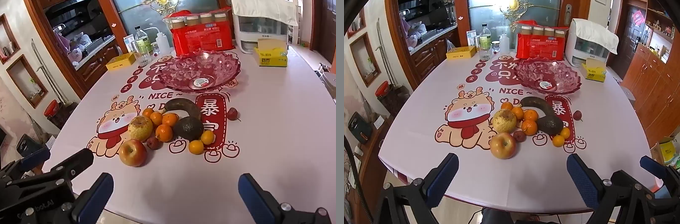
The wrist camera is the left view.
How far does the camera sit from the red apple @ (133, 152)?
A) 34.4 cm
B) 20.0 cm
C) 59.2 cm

A

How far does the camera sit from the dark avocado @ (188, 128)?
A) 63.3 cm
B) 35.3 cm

B

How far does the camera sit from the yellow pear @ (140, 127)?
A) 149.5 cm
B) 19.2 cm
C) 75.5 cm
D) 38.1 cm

D

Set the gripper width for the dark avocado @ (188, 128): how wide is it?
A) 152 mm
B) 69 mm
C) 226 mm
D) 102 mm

B

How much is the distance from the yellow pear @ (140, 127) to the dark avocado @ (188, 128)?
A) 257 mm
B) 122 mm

B

